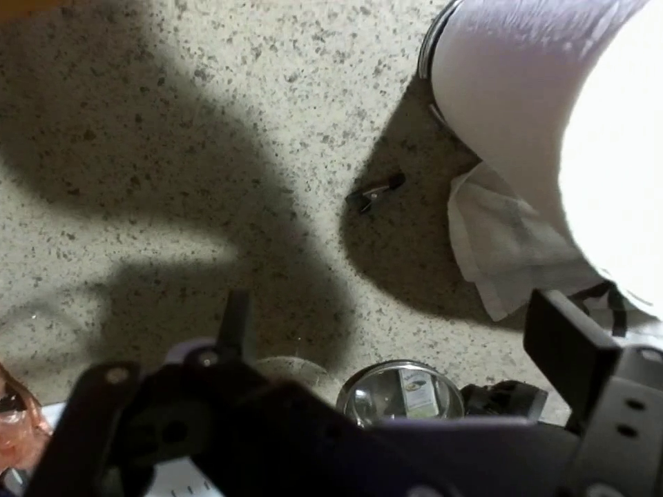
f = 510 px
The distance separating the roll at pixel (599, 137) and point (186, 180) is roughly 38.0 cm.
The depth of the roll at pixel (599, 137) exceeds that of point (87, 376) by 9.2 cm.
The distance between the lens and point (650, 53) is 18.2 cm.
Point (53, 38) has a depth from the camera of 44.0 cm.
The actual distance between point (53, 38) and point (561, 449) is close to 50.6 cm.
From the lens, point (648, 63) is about 18.3 cm away.
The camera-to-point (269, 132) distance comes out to 47.0 cm.
